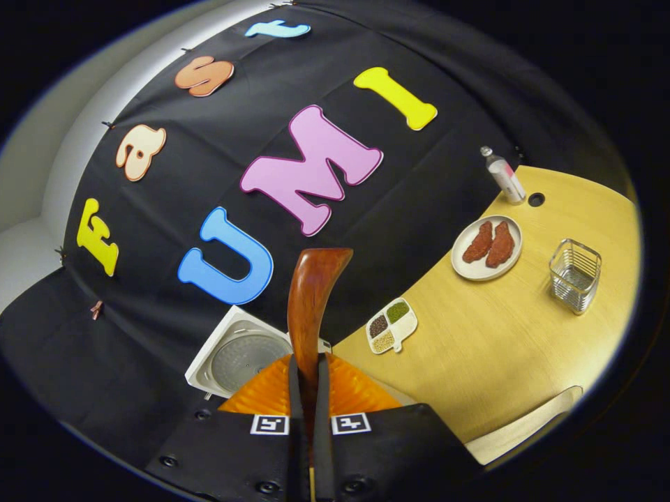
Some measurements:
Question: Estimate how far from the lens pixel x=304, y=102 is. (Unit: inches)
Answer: Approx. 20.6 in

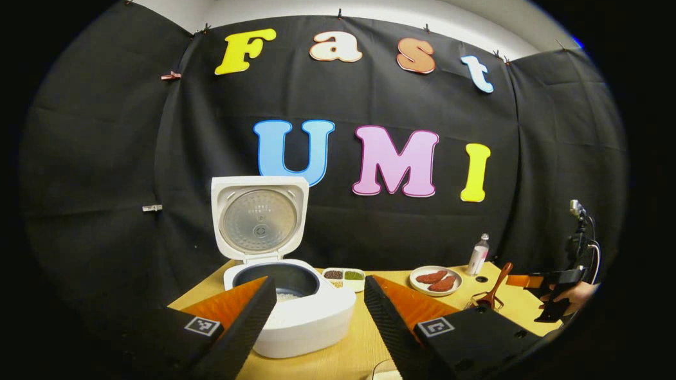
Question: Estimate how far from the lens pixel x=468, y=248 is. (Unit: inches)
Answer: Approx. 33.5 in

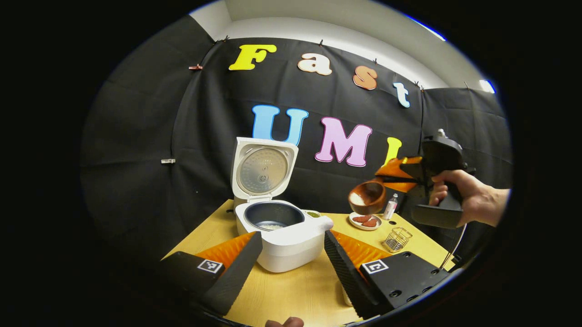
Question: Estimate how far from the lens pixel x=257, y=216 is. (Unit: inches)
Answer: Approx. 19.8 in

